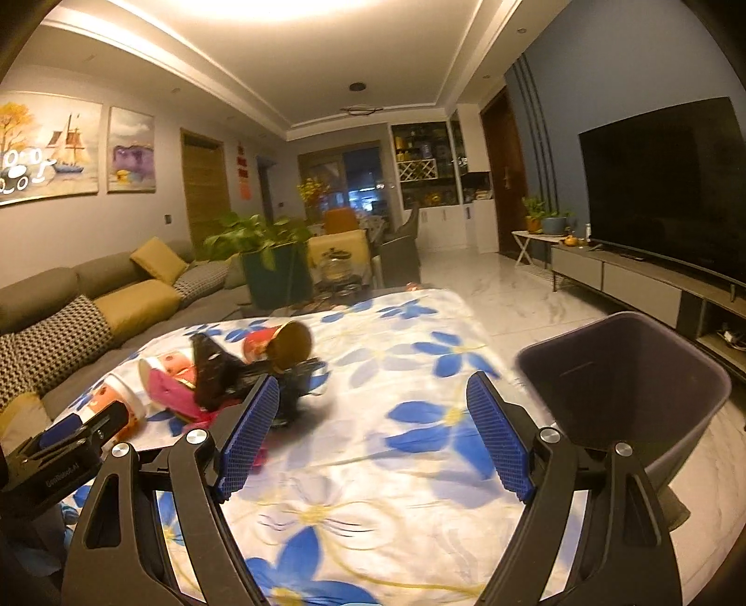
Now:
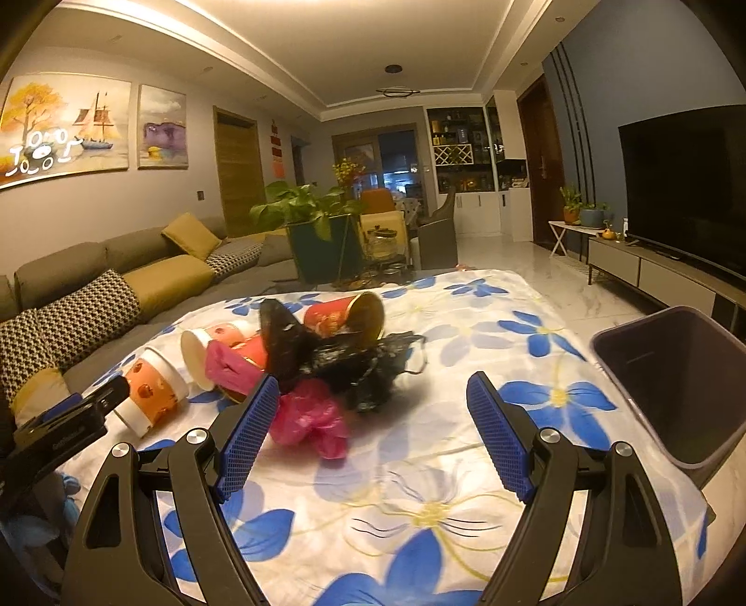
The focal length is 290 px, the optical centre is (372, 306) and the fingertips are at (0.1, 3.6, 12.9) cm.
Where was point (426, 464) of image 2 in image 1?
[319, 473]
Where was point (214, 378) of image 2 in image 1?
[157, 399]
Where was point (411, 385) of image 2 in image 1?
[319, 404]
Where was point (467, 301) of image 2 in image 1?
[390, 324]
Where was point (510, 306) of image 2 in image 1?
[432, 327]
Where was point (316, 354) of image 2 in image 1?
[240, 378]
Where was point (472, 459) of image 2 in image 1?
[355, 471]
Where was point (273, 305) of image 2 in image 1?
[201, 338]
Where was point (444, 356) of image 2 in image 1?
[353, 379]
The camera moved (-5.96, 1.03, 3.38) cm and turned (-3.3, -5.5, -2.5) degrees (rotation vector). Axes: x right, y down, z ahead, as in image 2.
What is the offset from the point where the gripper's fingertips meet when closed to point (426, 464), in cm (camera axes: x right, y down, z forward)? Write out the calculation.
Same point in image 1: (319, 473)
Lens distortion: too large to triangulate
Depth by eye ~ 15.9 cm
Right of the camera ~ 3.4 cm
Down from the camera ~ 9.9 cm
Offset = (right, down, depth) - fingertips = (3.4, 9.9, 15.9) - (0.1, 3.6, 12.9) = (3.3, 6.3, 3.0) cm
If I closed now, would that point be between the fingertips? no
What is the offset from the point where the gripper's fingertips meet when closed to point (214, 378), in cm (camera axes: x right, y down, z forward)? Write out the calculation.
Same point in image 1: (157, 399)
Lens distortion: too large to triangulate
Depth by eye ~ 18.6 cm
Right of the camera ~ -11.7 cm
Down from the camera ~ 5.3 cm
Offset = (right, down, depth) - fingertips = (-11.7, 5.3, 18.6) - (0.1, 3.6, 12.9) = (-11.8, 1.7, 5.7) cm
If I closed now, would that point be between the fingertips? no
